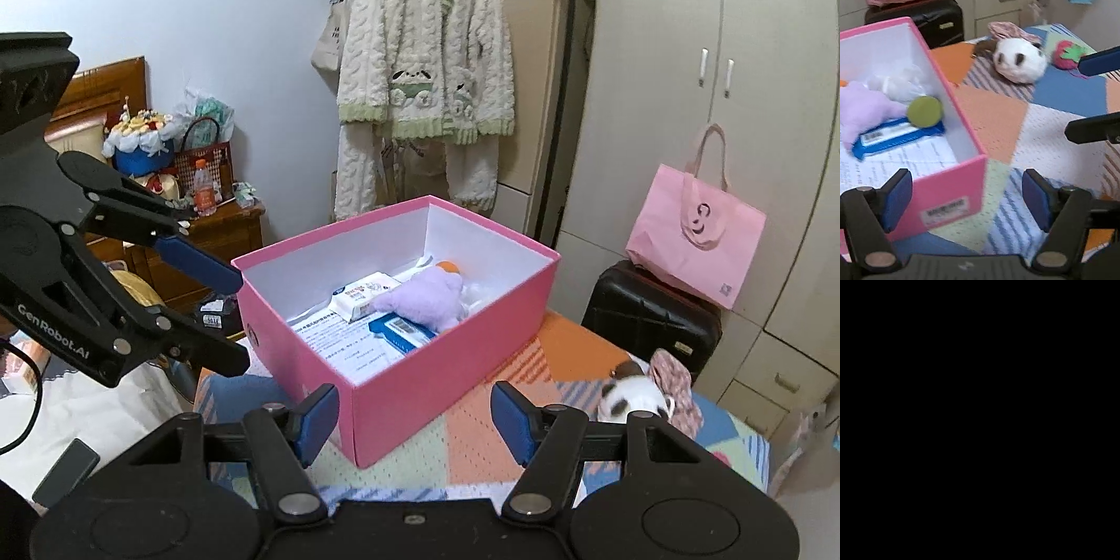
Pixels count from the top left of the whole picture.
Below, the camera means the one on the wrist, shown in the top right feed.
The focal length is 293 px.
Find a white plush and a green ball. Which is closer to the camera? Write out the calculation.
White plush: pixel (1020, 59), depth: about 43.1 cm
Green ball: pixel (924, 111), depth: about 36.9 cm
Compare the depths: 36.9 < 43.1
Closer to the camera: green ball
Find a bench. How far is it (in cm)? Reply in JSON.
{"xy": [1058, 115], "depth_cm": 42.7}
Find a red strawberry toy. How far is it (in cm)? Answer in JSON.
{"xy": [1065, 58], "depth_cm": 48.4}
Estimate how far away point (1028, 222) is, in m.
0.307
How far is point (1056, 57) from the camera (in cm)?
49.7
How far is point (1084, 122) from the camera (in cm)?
17.3
